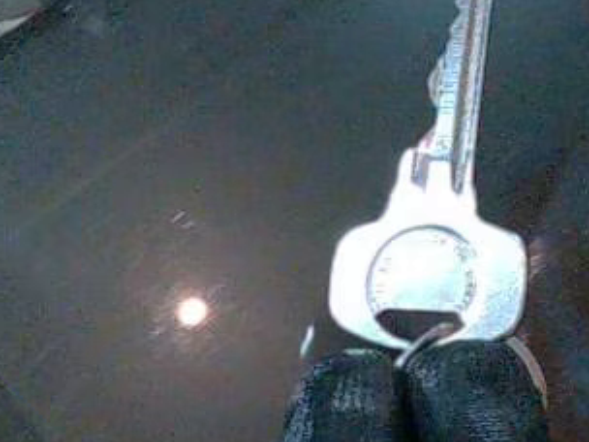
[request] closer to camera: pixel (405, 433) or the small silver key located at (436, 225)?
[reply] Pixel (405, 433).
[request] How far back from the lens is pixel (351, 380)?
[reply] Approx. 0.08 meters.
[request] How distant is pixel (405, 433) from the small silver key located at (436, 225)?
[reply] Approx. 0.04 meters.
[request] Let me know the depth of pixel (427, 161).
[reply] Approx. 0.12 meters.
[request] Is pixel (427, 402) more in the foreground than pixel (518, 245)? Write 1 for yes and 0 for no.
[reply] 1
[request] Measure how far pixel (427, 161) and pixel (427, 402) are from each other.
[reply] Approx. 0.05 meters.
